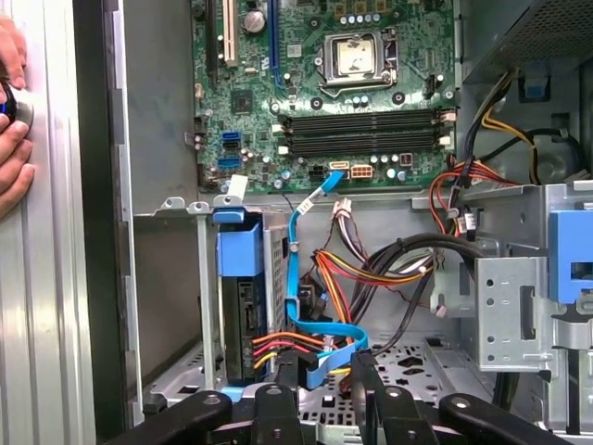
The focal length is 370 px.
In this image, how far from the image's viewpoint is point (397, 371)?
296 millimetres

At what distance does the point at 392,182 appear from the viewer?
1.122 ft

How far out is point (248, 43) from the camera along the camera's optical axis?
0.355 metres

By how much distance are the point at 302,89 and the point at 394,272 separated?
7.58 inches

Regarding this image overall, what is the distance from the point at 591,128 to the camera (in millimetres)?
314

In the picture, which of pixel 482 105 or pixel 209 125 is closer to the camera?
pixel 482 105

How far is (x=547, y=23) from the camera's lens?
23.4 centimetres

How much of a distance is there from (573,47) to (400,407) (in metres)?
0.307

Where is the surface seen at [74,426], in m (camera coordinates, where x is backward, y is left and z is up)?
(-0.415, 0.254, -0.229)

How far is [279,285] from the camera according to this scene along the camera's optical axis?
253 mm

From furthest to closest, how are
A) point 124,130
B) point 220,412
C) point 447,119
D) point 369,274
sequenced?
1. point 447,119
2. point 369,274
3. point 124,130
4. point 220,412

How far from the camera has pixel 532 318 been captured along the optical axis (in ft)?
0.629

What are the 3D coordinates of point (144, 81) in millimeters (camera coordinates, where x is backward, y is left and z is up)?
(-282, 118, 113)

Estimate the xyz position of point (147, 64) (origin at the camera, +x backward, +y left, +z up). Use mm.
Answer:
(-288, 118, 129)

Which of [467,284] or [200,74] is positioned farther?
[200,74]

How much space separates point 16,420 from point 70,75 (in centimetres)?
40.0

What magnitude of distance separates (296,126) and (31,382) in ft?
1.370

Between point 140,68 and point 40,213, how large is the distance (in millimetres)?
240

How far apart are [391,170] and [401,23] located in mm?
136

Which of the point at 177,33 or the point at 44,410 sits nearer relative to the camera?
the point at 177,33

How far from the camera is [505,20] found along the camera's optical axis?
246 millimetres

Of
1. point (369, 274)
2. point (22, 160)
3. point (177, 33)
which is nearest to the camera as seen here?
point (369, 274)

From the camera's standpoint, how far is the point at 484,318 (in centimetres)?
19.5
